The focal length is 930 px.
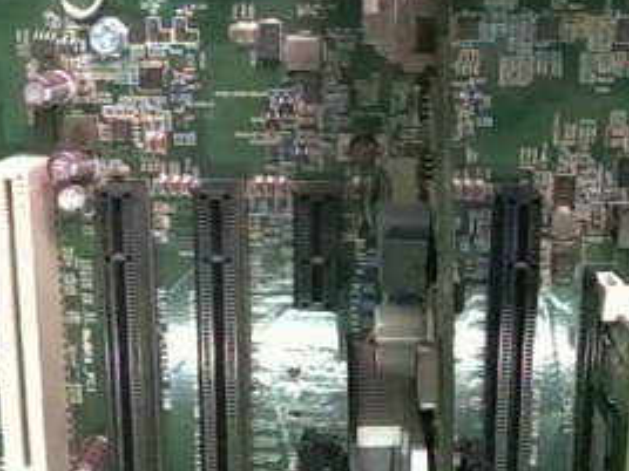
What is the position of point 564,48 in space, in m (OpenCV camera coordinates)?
(0.050, -0.038, 0.183)

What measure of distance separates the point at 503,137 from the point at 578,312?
0.041 meters

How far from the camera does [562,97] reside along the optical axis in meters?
0.185

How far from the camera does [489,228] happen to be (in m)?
0.192

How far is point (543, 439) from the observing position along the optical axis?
0.201 metres

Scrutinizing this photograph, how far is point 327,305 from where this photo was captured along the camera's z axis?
19.7cm

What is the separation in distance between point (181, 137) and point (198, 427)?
0.065m

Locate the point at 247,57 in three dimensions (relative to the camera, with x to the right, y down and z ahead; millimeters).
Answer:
(-14, -37, 189)

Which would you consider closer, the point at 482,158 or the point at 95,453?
the point at 482,158

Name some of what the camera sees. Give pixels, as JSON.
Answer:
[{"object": "gpu", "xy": [388, 420]}]

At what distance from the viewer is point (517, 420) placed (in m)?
0.199

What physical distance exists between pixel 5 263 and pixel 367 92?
8.2 cm

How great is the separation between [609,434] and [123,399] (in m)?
0.106

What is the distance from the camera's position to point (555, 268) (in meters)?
0.193

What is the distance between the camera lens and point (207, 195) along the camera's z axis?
0.191m

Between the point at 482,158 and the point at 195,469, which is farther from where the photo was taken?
the point at 195,469

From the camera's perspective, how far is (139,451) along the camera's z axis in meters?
0.210
